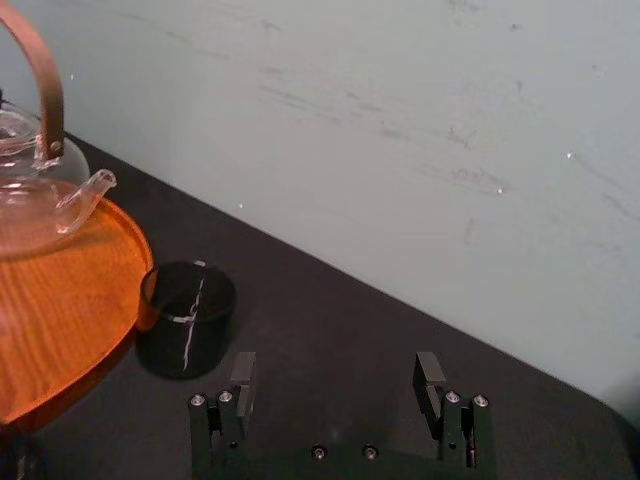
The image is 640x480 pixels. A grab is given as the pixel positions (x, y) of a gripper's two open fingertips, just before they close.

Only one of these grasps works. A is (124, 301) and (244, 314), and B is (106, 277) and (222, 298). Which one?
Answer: A

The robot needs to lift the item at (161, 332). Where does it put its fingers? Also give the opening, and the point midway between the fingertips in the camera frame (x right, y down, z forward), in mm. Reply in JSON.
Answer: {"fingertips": [[121, 311], [243, 326]], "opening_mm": 86, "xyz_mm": [-100, 53, 287]}

